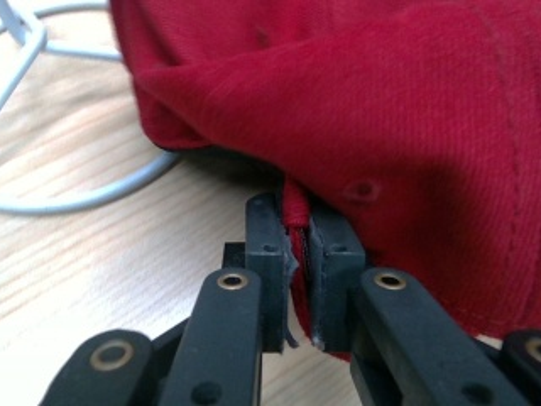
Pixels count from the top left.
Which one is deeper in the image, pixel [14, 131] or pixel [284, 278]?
pixel [14, 131]

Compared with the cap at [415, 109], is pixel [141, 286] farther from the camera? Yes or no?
yes

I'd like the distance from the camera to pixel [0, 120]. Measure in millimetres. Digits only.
161

